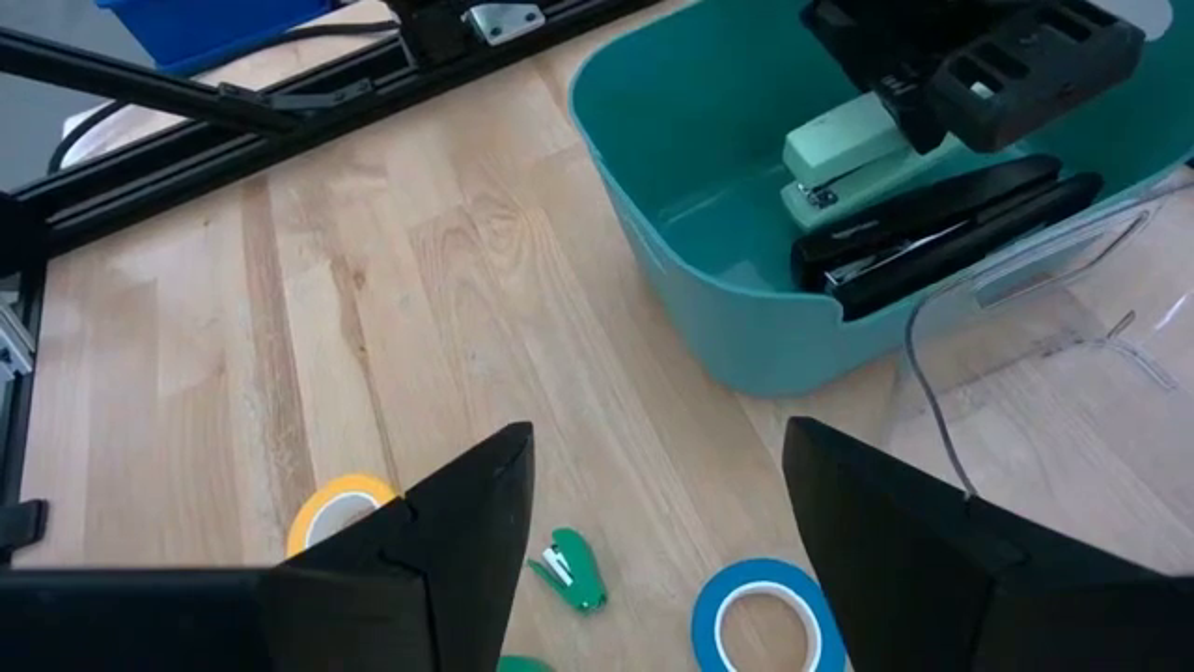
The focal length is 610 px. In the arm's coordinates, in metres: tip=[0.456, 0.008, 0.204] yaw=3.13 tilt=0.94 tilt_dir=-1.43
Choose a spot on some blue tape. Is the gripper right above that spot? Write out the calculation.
Blue tape: pixel (752, 577)
Where the gripper would land: (710, 603)
Gap right in the image ≈ 0.019 m
Gap up in the image ≈ 0.010 m
Image right, in the arm's axes = (cos(yaw), sin(yaw)) = (cos(3.13), sin(3.13)) = (-1.000, 0.012)
Image up, in the arm's axes = (-sin(yaw), cos(yaw)) = (-0.012, -1.000)
Move = gap right × image right + gap up × image up = 0.019 × (-1.000, 0.012) + 0.010 × (-0.012, -1.000) = (-0.019, -0.010) m
Goal = tip + move = (0.456, 0.008) + (-0.019, -0.010) = (0.437, -0.002) m
Length of the move = √((-0.019)² + (-0.010)²) = 0.021 m
Lined up (within 0.02 m)? 0.021 ≥ 0.02, so no
